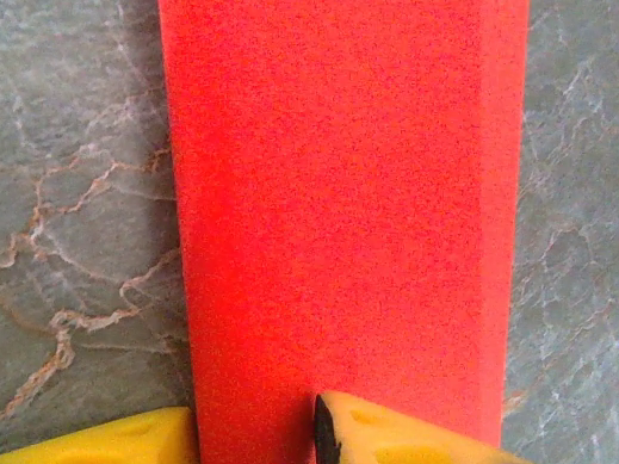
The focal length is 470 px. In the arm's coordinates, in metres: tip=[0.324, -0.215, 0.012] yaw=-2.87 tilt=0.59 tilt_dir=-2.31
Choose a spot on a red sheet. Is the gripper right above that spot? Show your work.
Red sheet: at (345, 91)
Going straight down, the gripper lands at: (248, 418)
Error right in the image ≈ 0.023 m
Error up in the image ≈ 0.064 m
Image right, in the arm's axes = (cos(yaw), sin(yaw)) = (cos(-2.87), sin(-2.87)) = (-0.963, -0.268)
Image up, in the arm's axes = (-sin(yaw), cos(yaw)) = (0.268, -0.963)
Move = error right · image right + error up · image up = 0.023 · (-0.963, -0.268) + 0.064 · (0.268, -0.963) = (-0.005, -0.068) m
New position = tip + move = (0.324, -0.215) + (-0.005, -0.068) = (0.319, -0.283) m
Distance to move = √((-0.005)² + (-0.068)²) = 0.068 m
Lined up (within 0.02 m)? 0.068 ≥ 0.02, so no
